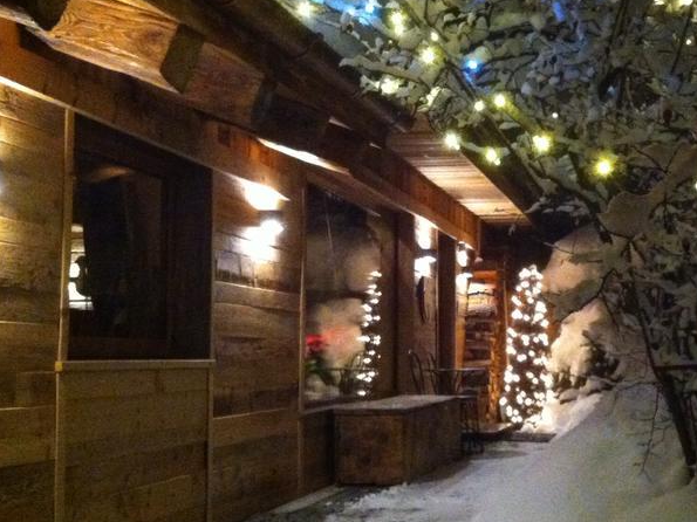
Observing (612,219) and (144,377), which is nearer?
(612,219)

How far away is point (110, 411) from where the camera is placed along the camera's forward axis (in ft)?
20.2

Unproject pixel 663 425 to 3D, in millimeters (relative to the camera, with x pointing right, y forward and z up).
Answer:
(2373, 6526, -1243)

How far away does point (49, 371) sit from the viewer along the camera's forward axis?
5.56 meters

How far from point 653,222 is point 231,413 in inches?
165

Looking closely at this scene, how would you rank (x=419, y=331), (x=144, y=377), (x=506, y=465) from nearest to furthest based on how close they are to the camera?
(x=144, y=377) < (x=506, y=465) < (x=419, y=331)

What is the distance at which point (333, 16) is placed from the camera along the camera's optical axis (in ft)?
24.5

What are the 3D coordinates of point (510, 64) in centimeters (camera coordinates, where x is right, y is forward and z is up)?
(103, 565, 126)

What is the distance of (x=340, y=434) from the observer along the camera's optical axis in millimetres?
9594

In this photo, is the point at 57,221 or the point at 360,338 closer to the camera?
the point at 57,221

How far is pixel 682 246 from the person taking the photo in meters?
5.39

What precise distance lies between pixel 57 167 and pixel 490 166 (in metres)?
5.52

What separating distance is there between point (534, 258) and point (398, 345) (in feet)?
21.4

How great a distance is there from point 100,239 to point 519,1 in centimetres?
350

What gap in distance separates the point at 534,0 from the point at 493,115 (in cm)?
76

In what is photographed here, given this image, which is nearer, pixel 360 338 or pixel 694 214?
pixel 694 214

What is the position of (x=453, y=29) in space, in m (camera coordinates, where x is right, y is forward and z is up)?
(0.67, 5.62, 1.46)

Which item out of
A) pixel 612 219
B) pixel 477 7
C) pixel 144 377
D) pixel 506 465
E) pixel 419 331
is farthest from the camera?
pixel 419 331

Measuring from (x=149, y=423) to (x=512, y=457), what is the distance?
20.4ft

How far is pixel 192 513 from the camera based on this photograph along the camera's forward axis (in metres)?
7.08

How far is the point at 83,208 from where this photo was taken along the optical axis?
6.61 m

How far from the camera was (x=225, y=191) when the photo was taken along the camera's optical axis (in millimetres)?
7836

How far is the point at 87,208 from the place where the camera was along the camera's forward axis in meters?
6.66
